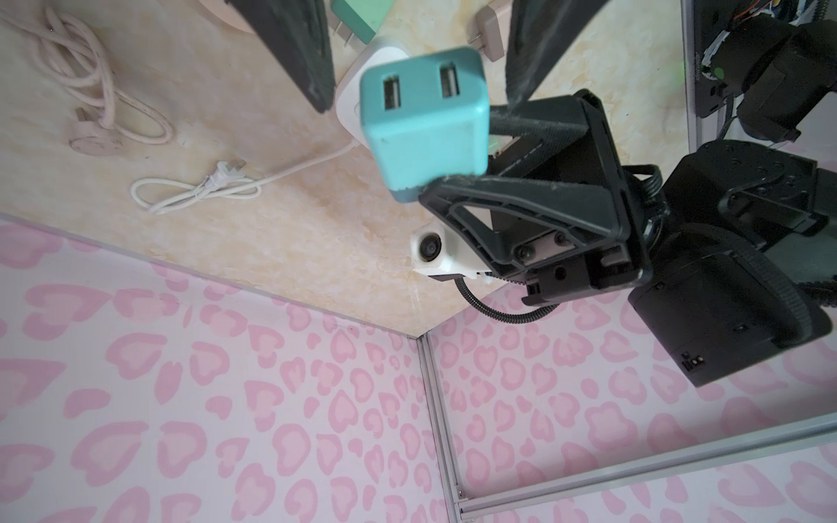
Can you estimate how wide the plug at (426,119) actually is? Just about 40mm.
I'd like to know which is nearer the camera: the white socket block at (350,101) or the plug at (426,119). The plug is nearer.
